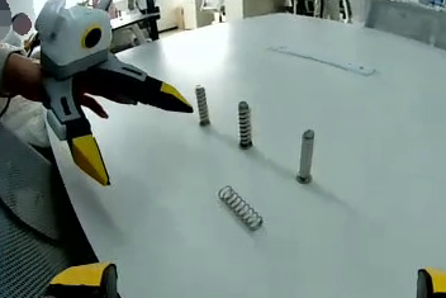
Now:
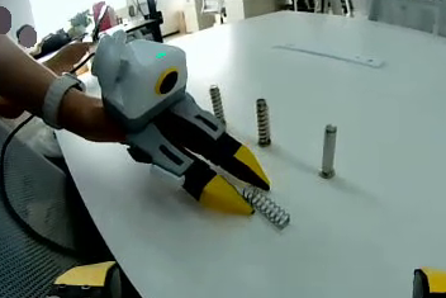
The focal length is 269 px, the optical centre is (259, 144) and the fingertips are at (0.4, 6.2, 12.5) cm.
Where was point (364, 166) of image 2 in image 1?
[345, 173]
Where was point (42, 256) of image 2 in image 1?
[26, 244]
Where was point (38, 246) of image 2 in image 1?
[22, 233]
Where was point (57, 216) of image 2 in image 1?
[42, 205]
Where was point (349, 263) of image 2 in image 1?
[321, 269]
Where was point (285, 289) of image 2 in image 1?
[256, 291]
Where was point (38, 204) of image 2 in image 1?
[25, 193]
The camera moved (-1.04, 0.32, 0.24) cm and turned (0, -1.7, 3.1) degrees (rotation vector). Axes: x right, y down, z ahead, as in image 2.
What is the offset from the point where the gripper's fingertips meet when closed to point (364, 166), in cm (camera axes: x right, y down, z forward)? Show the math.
In image 1: (345, 173)
Lens distortion: small
Corrected for the turn = (345, 173) rotated by (0, 1.7, -3.1) degrees = (355, 168)
Disparity in x = 355 - 364 = -9 px, too small to triangulate
Estimated depth ≈ 28.1 cm
Right of the camera ≈ 11.5 cm
Down from the camera ≈ 2.4 cm
Offset = (right, down, depth) - fingertips = (11.5, 2.4, 28.1) - (0.4, 6.2, 12.5) = (11.1, -3.8, 15.6) cm
Is that point where the fingertips would close? no
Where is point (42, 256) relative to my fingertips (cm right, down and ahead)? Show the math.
In image 1: (26, 244)
Lens distortion: too large to triangulate
Estimated depth ≈ 16.1 cm
Right of the camera ≈ -18.8 cm
Down from the camera ≈ 9.7 cm
Offset = (right, down, depth) - fingertips = (-18.8, 9.7, 16.1) - (0.4, 6.2, 12.5) = (-19.2, 3.5, 3.6) cm
Is that point where the fingertips would close? no
